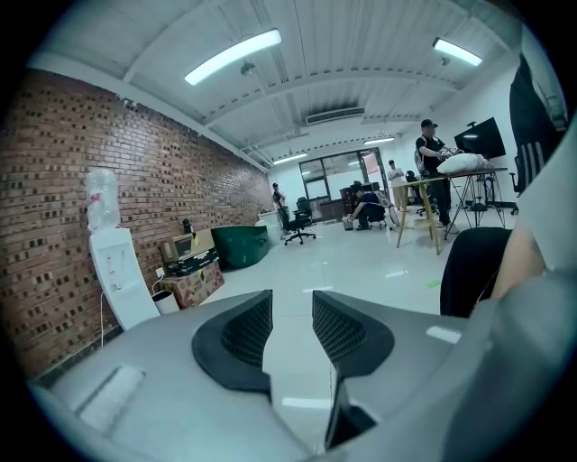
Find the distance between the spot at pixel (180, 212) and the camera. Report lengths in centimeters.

148.4 cm.

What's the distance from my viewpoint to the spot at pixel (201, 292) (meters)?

1.152 m.

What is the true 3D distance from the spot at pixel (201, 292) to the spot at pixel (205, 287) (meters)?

0.073 m.

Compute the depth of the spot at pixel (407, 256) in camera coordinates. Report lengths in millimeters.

1114 mm.

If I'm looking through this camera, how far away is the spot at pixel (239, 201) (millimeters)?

2942 mm.

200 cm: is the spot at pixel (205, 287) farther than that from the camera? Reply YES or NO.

NO.

